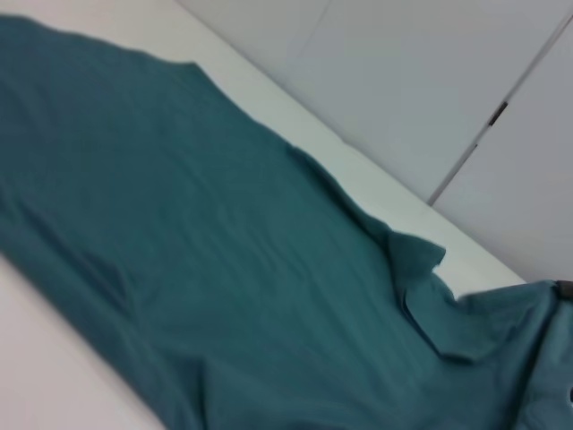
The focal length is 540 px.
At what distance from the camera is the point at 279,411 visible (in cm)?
31.2

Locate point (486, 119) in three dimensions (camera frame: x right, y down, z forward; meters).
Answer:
(0.334, -0.161, 0.894)

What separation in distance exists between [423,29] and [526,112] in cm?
22.6

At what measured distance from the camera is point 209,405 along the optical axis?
0.290 meters

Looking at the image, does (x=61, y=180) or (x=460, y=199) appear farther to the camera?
(x=460, y=199)

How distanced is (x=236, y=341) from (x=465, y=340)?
0.926 ft

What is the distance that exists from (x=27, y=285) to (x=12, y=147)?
0.471 ft

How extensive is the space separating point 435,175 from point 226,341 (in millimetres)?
690

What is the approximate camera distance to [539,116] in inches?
33.44

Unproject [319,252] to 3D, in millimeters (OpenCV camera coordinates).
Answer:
(37, 32, 521)

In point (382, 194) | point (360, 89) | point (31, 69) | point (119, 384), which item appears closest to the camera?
point (119, 384)

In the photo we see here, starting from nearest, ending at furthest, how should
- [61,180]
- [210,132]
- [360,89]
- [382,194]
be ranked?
[61,180] → [210,132] → [382,194] → [360,89]

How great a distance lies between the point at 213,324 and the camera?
348mm

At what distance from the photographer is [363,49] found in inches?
39.54

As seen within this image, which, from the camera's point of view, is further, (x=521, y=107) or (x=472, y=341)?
(x=521, y=107)

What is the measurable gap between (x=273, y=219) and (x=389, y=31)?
593mm

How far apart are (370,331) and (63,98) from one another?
1.136 ft

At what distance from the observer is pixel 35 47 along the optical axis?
56.6 cm

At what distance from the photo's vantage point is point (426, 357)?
465 millimetres

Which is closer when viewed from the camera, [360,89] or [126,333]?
[126,333]

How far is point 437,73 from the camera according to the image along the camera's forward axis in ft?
3.060

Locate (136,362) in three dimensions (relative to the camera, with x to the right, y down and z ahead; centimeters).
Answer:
(-7.5, 7.5, 28.5)

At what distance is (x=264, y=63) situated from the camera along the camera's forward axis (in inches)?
44.23
